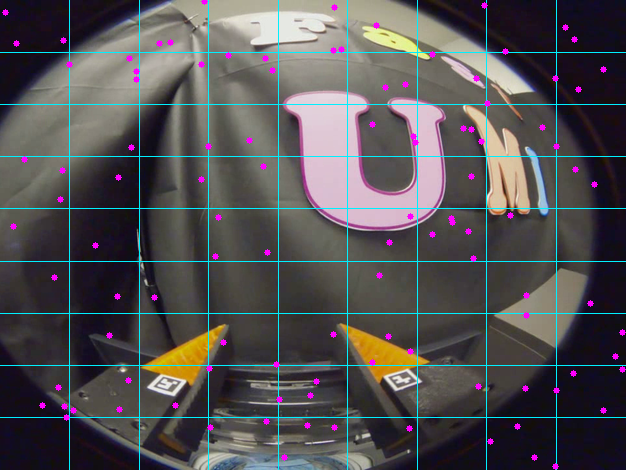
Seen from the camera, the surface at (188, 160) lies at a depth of 27cm.
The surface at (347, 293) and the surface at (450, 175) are 30cm apart.
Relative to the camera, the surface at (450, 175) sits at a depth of 31cm.
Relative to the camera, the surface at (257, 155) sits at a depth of 29cm.
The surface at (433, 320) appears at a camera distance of 34cm.
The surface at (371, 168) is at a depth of 30cm.
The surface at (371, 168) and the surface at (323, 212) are 11cm apart.
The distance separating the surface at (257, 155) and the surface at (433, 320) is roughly 46cm.
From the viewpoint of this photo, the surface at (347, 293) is 33cm away.
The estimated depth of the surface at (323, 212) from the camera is 31cm.
